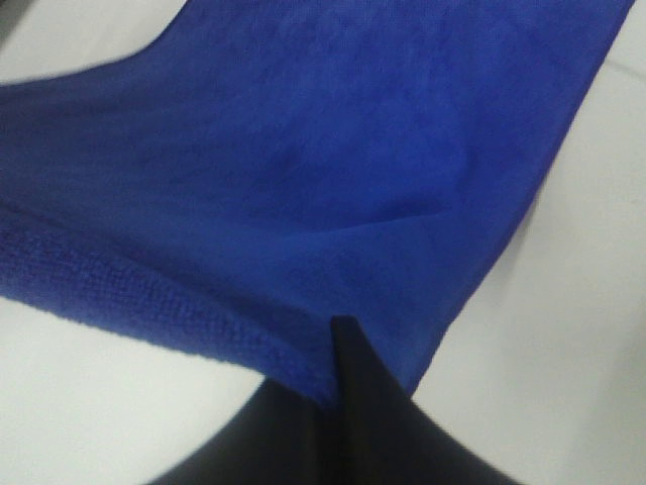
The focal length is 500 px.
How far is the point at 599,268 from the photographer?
0.35 metres

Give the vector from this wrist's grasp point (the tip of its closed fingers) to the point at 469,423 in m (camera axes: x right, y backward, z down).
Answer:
(0.102, -0.234, 0.107)

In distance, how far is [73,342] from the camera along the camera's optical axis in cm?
42.2

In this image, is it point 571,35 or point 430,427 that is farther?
point 571,35

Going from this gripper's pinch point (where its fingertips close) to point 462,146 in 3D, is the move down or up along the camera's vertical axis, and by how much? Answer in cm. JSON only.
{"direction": "up", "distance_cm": 8.8}

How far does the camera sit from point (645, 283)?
346 mm

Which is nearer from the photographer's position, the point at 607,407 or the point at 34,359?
the point at 607,407

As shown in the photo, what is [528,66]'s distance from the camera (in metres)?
0.37

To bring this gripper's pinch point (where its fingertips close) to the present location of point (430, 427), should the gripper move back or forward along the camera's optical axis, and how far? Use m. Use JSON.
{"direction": "back", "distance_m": 0.045}

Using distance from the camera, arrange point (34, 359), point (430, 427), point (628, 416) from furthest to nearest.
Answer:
point (34, 359)
point (628, 416)
point (430, 427)

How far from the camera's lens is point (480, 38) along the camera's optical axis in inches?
15.03

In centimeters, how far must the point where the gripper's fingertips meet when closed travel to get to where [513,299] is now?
27.6

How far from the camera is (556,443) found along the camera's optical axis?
34.2cm

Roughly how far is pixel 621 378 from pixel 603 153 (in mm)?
155

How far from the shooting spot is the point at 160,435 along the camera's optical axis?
0.40 metres

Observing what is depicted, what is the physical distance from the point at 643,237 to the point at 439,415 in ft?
0.61

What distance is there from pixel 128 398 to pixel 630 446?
36.3 centimetres

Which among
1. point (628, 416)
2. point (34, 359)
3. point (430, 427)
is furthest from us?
point (34, 359)

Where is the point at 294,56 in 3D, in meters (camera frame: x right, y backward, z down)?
(-0.023, -0.403, -0.134)

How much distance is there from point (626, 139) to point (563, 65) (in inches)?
2.72

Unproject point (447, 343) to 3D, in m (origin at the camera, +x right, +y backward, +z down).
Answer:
(0.090, -0.365, 0.085)

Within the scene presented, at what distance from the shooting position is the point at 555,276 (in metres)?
0.36

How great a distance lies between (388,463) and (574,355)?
33.2 centimetres

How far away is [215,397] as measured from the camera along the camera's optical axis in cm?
39.2

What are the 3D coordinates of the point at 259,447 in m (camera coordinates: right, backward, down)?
(-0.008, -0.068, 0.030)

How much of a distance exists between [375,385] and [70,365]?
40.7 centimetres
